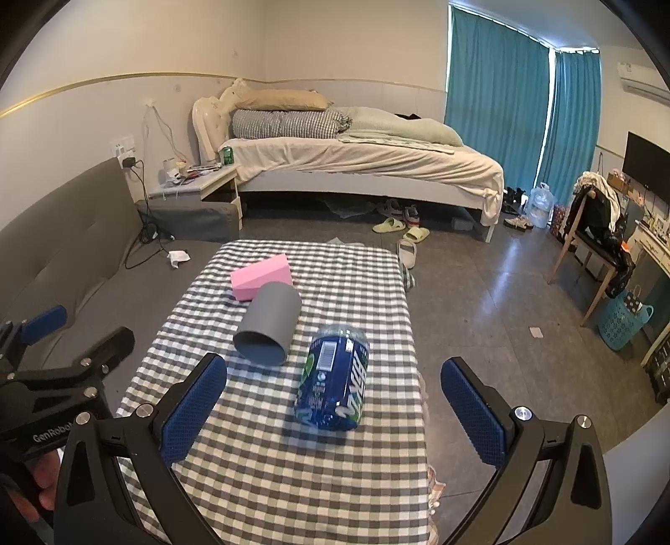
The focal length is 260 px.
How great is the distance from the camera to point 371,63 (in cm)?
216.9

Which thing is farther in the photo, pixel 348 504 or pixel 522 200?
pixel 522 200

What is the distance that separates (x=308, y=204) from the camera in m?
2.086

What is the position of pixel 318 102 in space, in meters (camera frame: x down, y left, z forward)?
(-1.299, 0.116, 1.550)

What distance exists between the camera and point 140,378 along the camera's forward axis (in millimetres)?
277

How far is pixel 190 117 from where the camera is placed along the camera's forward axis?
51.64 inches

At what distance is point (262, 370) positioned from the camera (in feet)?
1.035

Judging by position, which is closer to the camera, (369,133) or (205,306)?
(205,306)

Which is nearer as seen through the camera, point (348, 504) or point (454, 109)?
point (348, 504)

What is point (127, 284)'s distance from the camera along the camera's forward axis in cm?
74.7

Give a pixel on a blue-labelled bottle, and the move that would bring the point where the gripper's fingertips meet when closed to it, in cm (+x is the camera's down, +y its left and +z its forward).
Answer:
(335, 384), offset (6.2, 0.0, 10.6)

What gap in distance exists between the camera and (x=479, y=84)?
2095 mm

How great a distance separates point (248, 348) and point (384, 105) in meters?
3.116

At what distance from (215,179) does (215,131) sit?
1.956 ft

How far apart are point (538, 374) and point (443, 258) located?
0.915 meters

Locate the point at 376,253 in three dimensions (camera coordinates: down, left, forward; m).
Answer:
(-0.062, -0.091, 0.551)

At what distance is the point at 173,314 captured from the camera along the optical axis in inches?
15.17

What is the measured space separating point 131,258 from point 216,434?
3.409 ft
